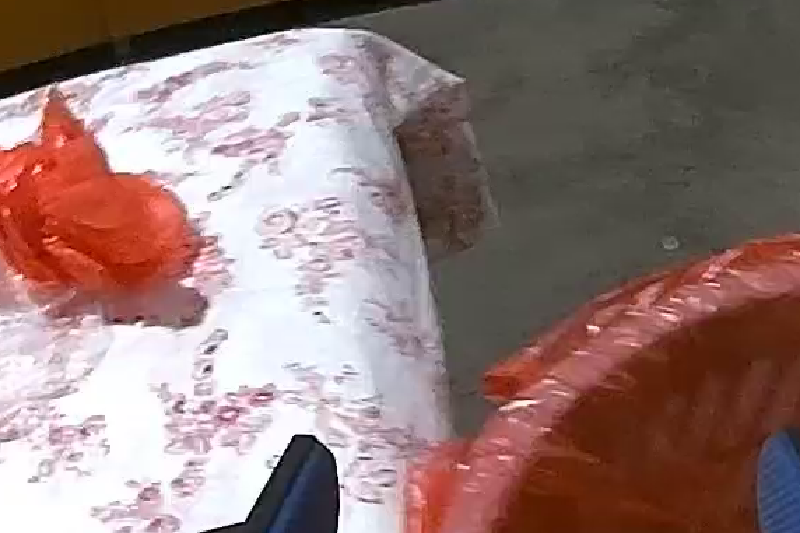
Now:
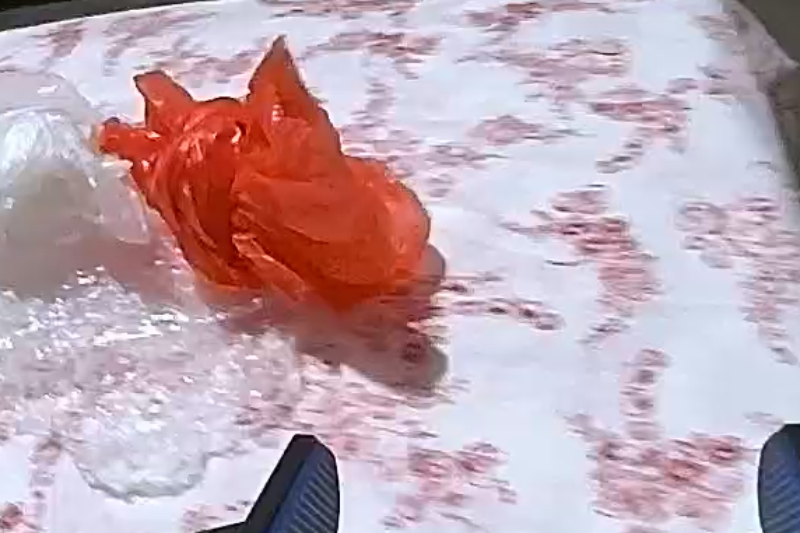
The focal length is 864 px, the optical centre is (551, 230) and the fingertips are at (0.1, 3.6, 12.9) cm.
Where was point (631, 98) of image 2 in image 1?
[246, 137]
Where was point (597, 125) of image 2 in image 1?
[214, 164]
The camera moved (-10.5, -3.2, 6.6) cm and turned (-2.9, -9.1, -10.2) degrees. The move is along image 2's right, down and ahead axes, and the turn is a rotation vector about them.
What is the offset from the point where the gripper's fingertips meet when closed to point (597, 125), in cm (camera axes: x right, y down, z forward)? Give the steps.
Match in image 1: (214, 164)
Lens distortion: too large to triangulate
Depth by eye ≈ 33.5 cm
Right of the camera = (x - centre x) * depth / focal length = (597 - 551) * 33.5 / 864 = 1.8 cm
Down from the camera = (y - centre y) * depth / focal length = (125 - 230) * 33.5 / 864 = -4.1 cm
From the fingertips = (right, down, depth) - fingertips = (1.8, -4.1, 33.5) - (0.1, 3.6, 12.9) = (1.7, -7.7, 20.6) cm
Between the fingers? no
